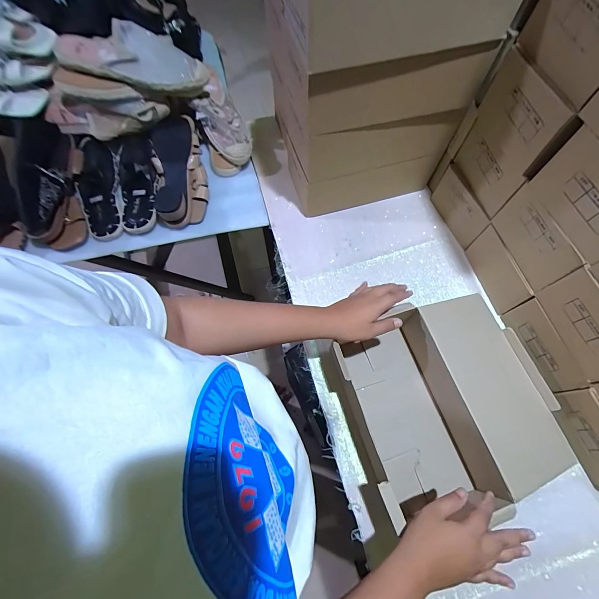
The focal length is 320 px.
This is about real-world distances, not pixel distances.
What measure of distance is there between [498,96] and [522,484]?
53.7 centimetres

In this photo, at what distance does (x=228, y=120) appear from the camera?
679 millimetres

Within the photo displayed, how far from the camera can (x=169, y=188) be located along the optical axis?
607 mm

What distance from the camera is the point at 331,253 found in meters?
0.63

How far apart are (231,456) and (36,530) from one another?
10.2 centimetres

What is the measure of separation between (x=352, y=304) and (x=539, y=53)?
1.261ft

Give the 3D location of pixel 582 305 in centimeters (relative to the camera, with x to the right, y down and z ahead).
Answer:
(37.4, 0.8, 41.8)

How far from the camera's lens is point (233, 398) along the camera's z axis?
0.24 meters

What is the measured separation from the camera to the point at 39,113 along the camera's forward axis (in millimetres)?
629

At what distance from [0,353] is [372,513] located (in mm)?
498

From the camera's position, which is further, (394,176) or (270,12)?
(394,176)

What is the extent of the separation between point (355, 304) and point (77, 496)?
37.3cm

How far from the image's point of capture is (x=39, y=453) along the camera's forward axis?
0.14 metres

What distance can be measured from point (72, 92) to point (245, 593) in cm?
80.3

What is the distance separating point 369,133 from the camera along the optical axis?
1.673ft

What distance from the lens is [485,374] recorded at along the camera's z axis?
0.49 metres

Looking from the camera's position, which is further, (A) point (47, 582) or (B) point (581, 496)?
(B) point (581, 496)

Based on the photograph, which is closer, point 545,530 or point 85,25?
point 545,530

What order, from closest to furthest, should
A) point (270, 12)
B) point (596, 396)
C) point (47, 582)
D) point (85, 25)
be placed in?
point (47, 582)
point (596, 396)
point (270, 12)
point (85, 25)

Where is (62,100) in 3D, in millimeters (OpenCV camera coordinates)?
(-465, -389, 620)

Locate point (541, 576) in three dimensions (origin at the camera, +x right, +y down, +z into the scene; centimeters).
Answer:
(33.6, 38.5, 44.0)

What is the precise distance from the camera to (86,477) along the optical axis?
145mm

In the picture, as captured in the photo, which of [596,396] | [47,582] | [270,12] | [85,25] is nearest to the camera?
[47,582]
